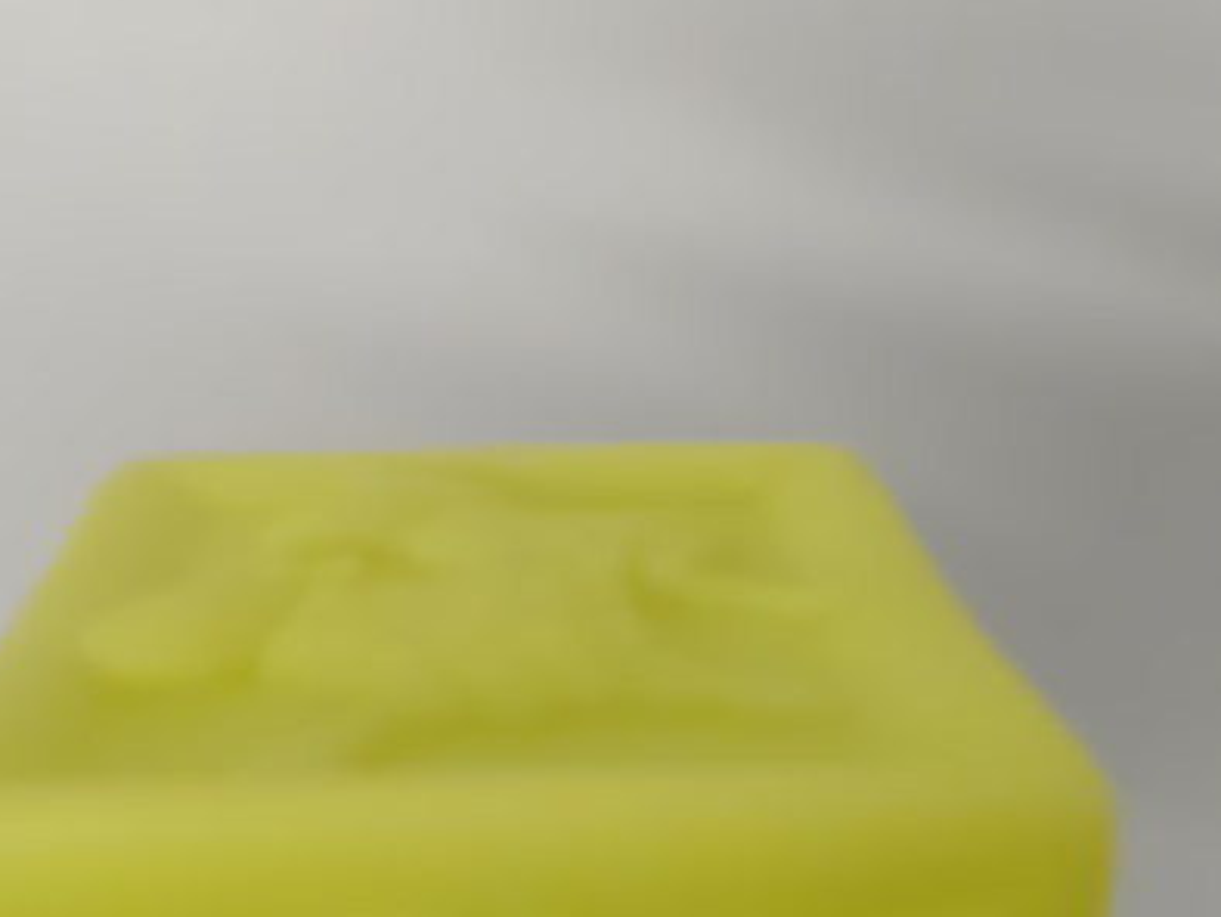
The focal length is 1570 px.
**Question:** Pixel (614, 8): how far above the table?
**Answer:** 0.0 cm

